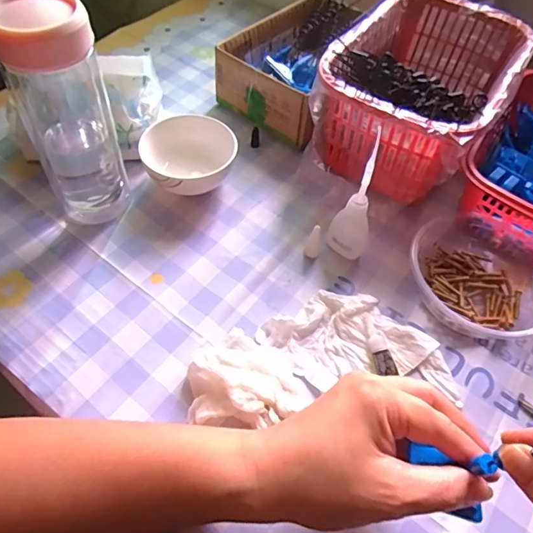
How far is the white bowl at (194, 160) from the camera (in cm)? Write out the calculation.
Edge pixels: (138, 149), (238, 149)
Actual size ≈ 9.6 cm
Apparent size = 238 - 138 = 100 px
Focal length ≈ 460 px
Distance from the camera = focal length * actual size / apparent size = 460 * 9.6 / 100 = 44.2 cm
